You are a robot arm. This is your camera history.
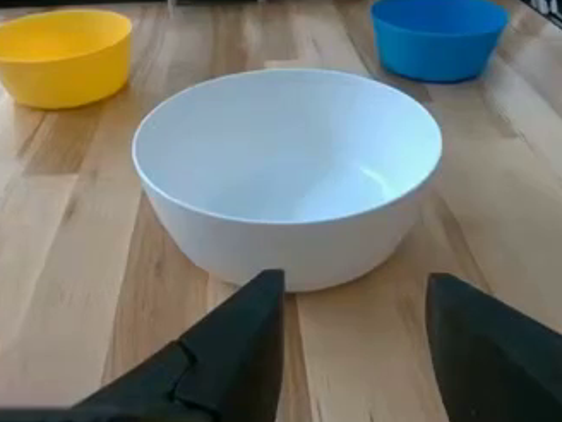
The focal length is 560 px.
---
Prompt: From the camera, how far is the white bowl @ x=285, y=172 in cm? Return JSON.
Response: {"result_cm": 36.1}

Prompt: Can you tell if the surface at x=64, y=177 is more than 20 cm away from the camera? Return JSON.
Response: {"result": true}

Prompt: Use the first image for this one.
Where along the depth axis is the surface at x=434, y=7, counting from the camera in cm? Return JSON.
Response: {"result_cm": 52.3}

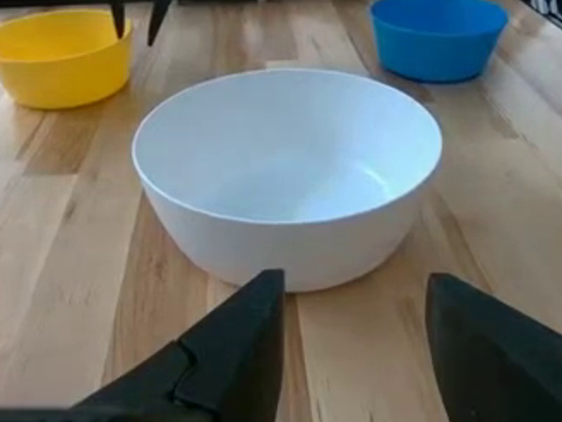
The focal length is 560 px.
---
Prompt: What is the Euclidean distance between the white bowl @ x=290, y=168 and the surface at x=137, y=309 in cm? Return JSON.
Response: {"result_cm": 13.7}

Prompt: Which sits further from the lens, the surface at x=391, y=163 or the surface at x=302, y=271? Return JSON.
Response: {"result": "surface at x=391, y=163"}

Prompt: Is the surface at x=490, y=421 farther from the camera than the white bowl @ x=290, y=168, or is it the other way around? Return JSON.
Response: {"result": "white bowl @ x=290, y=168"}

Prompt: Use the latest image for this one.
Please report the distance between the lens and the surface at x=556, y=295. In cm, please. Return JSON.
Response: {"result_cm": 27.1}

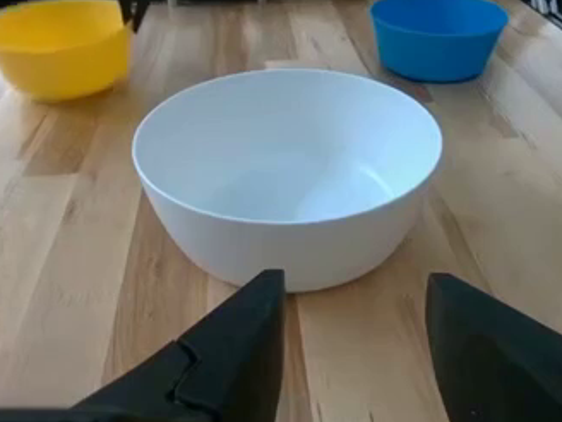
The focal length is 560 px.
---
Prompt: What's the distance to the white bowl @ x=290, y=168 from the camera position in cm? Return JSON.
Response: {"result_cm": 36.4}

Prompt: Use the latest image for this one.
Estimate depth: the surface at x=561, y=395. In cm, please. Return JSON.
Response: {"result_cm": 6.0}

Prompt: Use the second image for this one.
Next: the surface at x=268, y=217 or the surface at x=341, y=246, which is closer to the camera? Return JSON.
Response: {"result": "surface at x=341, y=246"}

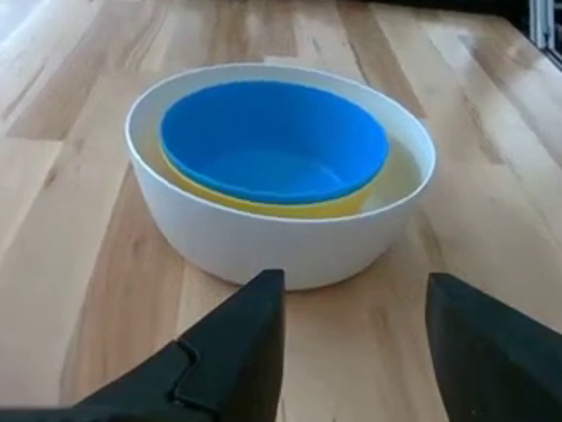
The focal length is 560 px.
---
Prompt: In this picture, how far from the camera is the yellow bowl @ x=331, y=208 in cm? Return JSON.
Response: {"result_cm": 25.9}

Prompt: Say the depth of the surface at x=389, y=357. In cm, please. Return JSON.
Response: {"result_cm": 25.4}

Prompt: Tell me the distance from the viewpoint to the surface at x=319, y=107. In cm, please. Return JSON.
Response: {"result_cm": 34.5}

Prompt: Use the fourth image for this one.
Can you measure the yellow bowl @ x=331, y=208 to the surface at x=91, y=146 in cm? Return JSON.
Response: {"result_cm": 19.4}

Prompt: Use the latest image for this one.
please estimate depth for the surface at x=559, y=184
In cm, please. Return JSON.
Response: {"result_cm": 38.9}

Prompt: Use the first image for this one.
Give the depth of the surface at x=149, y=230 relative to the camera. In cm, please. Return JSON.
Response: {"result_cm": 33.1}

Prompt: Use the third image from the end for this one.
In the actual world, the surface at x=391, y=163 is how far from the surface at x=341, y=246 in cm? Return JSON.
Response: {"result_cm": 9.4}

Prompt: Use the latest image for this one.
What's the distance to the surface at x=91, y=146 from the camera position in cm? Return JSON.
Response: {"result_cm": 37.6}

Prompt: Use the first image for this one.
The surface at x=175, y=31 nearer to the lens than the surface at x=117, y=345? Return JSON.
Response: {"result": false}

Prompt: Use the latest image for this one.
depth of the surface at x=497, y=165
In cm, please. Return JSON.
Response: {"result_cm": 40.4}

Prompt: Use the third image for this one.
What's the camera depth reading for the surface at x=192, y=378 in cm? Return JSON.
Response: {"result_cm": 6.6}

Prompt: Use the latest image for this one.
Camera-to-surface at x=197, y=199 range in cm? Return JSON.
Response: {"result_cm": 24.3}

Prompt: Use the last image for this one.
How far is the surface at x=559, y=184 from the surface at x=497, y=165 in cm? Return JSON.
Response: {"result_cm": 4.5}

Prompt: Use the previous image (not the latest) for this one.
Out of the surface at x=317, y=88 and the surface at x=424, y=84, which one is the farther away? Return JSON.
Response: {"result": "surface at x=424, y=84"}

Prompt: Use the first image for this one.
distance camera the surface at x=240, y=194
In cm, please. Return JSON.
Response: {"result_cm": 34.6}

